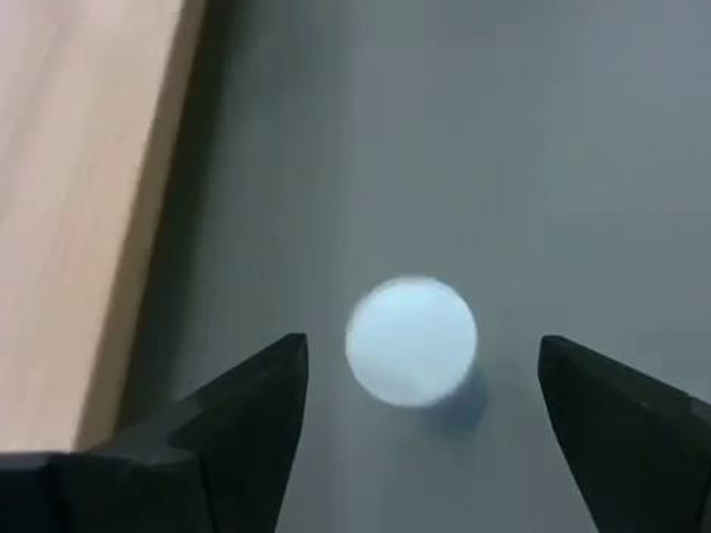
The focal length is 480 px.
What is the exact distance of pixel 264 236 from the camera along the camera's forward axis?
0.193m

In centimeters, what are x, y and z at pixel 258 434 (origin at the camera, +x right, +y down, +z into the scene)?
(-1.5, 2.7, 7.6)

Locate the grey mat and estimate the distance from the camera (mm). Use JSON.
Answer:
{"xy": [615, 148], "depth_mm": 164}

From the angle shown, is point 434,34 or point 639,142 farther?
point 434,34

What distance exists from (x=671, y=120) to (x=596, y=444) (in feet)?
0.441

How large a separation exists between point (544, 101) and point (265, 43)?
0.141 m

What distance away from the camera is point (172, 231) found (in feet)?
0.684

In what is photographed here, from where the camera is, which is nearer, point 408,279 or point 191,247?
point 408,279

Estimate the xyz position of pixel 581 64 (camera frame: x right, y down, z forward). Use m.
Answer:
(0.088, -0.079, 0.182)

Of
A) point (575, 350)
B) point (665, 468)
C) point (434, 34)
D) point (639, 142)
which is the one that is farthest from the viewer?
point (434, 34)

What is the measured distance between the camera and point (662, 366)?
132mm

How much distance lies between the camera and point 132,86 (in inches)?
7.35

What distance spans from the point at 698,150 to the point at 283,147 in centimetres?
15.7

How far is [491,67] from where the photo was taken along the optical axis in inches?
7.66

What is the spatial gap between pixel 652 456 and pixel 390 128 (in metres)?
0.158

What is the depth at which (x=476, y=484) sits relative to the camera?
0.440 feet

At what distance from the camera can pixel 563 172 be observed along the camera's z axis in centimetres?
16.6

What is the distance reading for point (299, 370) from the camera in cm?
9.8
